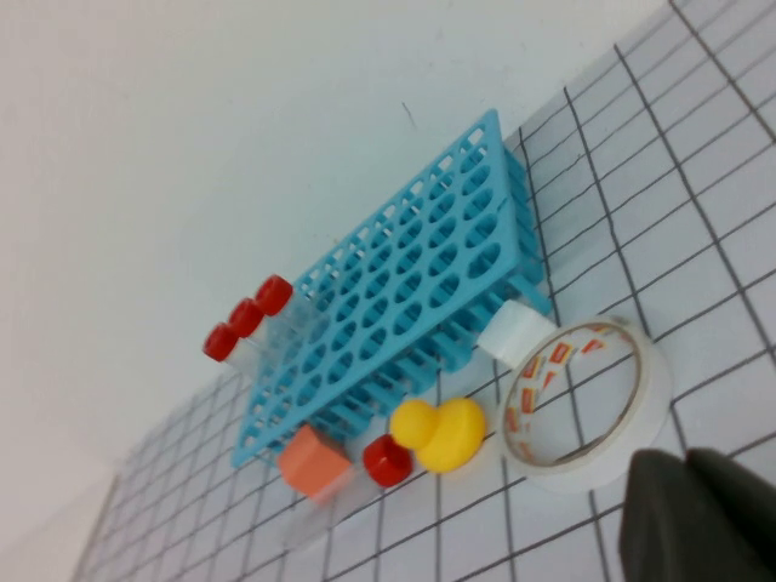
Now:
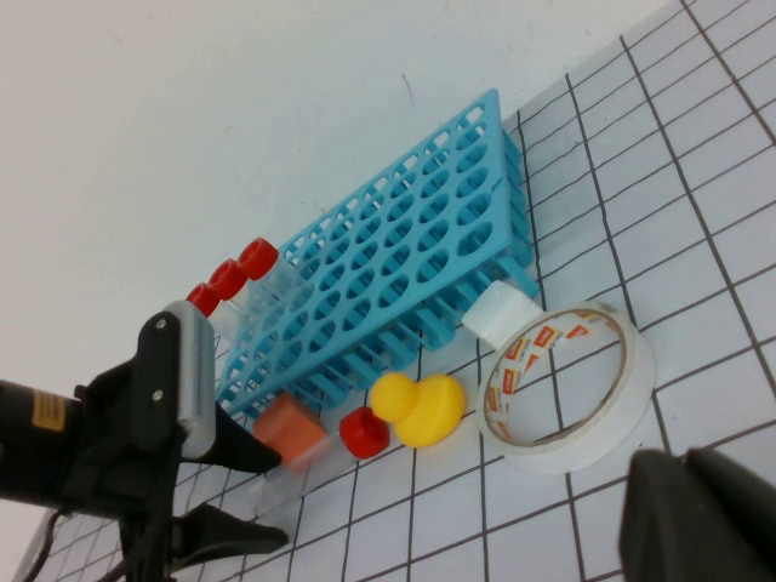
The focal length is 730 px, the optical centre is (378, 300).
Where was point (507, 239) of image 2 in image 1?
[516, 258]
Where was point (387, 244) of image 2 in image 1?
[399, 271]
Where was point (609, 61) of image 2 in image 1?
[605, 71]
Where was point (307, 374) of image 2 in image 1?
[328, 405]
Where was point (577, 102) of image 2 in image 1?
[577, 114]
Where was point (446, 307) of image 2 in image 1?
[461, 329]
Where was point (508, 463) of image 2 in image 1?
[531, 484]
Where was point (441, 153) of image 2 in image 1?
[447, 176]
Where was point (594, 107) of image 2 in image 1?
[594, 118]
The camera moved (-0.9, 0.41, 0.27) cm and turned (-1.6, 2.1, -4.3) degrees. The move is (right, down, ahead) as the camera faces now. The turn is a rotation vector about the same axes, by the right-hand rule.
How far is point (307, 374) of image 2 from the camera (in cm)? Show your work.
Match in image 1: (328, 405)
Lens distortion: small
Without the rotation = (328, 405) rotated by (1.6, -2.1, 4.3) degrees = (294, 380)
Disparity in x = 294 - 307 = -13 px
Pixels from centre = 294 - 378 = -84 px
Depth = (focal length × move right - pixels from centre × move ahead) / disparity = (730 × (-0.9) - (-84) × 0.27) / (-13) = (-657 - (-22.68)) / (-13) = -634.32 / (-13) = 48.8 cm
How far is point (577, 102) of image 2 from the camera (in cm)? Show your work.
Match in image 1: (577, 114)
Lens distortion: small
Without the rotation = (577, 114) rotated by (1.6, -2.1, 4.3) degrees = (564, 109)
Disparity in x = 564 - 577 = -13 px
Pixels from centre = 564 - 378 = 186 px
Depth = (focal length × move right - pixels from centre × move ahead) / disparity = (730 × (-0.9) - 186 × 0.27) / (-13) = (-657 - 50.22) / (-13) = -707.22 / (-13) = 54.4 cm
